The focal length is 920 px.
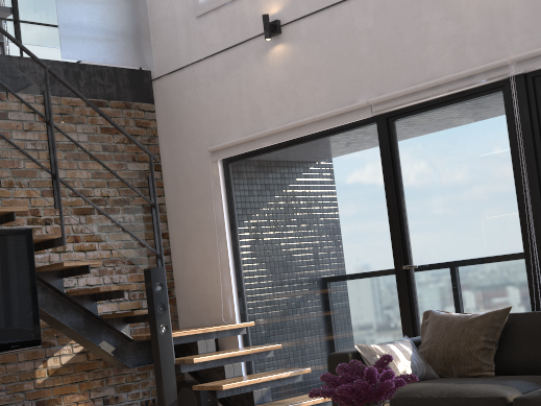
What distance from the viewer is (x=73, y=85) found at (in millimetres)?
7326

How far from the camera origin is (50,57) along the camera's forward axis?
30.0 ft

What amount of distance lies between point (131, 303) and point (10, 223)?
4.05 feet

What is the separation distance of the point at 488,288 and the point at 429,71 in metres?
1.41

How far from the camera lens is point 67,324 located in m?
6.40

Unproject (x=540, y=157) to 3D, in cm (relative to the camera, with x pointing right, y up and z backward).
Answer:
(157, 26, -552)

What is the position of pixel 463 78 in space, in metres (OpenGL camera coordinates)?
(1.18, 0.76, -5.81)

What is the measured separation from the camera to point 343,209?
21.5 feet

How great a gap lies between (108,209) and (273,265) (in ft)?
4.81

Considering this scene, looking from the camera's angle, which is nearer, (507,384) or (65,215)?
(507,384)

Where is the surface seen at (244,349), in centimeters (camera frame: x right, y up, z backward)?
(-19, -108, -679)

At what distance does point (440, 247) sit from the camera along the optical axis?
19.8 feet

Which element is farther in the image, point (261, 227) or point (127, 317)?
point (261, 227)

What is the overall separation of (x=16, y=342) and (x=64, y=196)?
3.30 feet

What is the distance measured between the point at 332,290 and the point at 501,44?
81.8 inches

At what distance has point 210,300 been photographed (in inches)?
293

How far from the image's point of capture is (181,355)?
700 cm

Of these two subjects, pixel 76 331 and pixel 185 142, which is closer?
pixel 76 331

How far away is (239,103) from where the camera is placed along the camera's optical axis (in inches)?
283

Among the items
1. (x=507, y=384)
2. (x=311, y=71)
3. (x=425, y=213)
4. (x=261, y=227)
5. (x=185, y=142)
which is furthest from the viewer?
(x=185, y=142)

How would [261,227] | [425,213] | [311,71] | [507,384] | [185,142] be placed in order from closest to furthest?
1. [507,384]
2. [425,213]
3. [311,71]
4. [261,227]
5. [185,142]

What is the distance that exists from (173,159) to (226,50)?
1051mm

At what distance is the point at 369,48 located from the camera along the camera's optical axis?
6.32 meters
